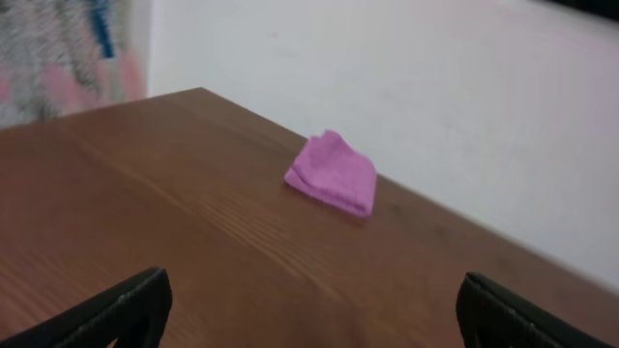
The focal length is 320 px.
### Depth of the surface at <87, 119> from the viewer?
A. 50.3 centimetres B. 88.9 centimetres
A

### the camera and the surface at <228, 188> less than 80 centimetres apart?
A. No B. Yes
B

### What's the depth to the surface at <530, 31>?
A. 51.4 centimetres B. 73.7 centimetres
A

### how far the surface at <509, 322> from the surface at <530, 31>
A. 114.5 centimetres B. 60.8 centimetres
B

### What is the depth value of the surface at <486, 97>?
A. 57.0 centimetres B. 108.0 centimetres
A

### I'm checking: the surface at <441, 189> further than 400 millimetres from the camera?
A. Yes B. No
A

